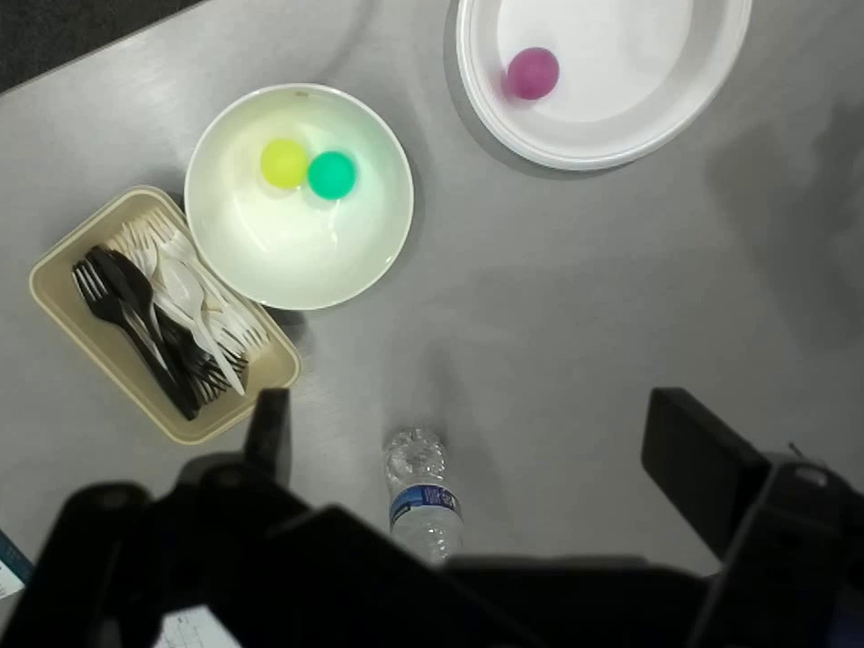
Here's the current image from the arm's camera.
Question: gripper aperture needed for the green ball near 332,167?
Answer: 0.038m

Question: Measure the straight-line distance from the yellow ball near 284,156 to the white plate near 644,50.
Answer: 0.304m

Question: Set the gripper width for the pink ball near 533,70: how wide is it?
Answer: 0.039m

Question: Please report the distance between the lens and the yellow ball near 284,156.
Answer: 0.530m

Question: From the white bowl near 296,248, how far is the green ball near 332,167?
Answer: 0.083m

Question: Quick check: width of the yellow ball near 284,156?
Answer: 0.039m

